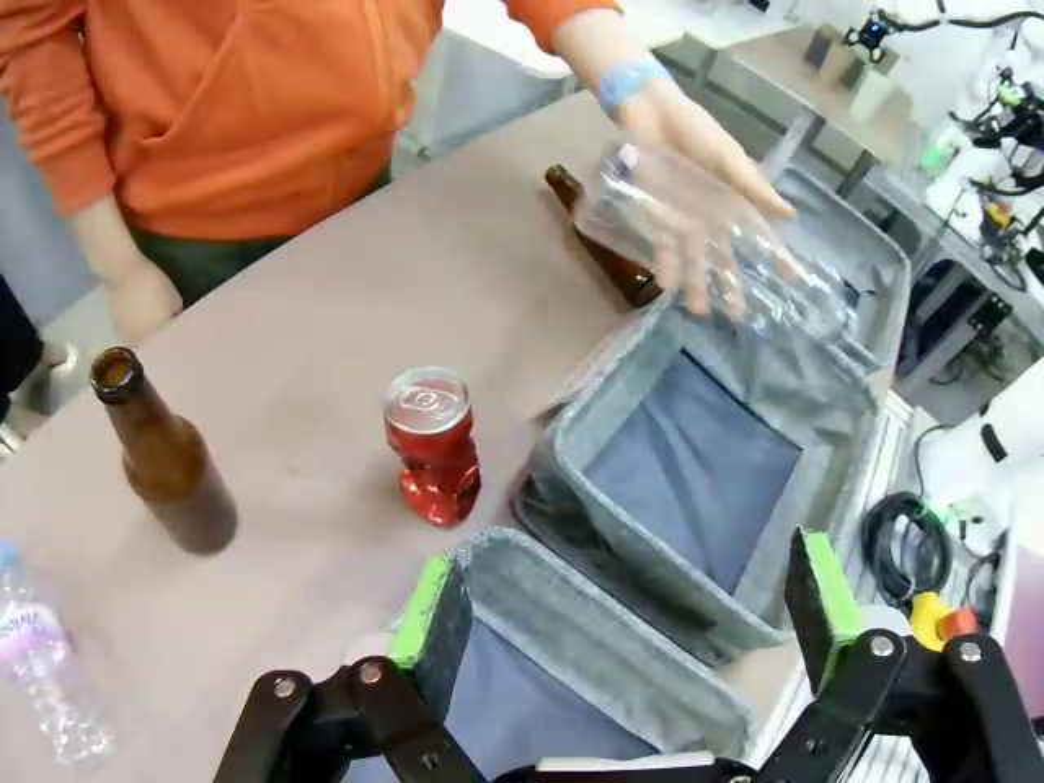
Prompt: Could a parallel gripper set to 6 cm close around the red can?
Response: Yes.

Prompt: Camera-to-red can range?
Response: 33.3 cm.

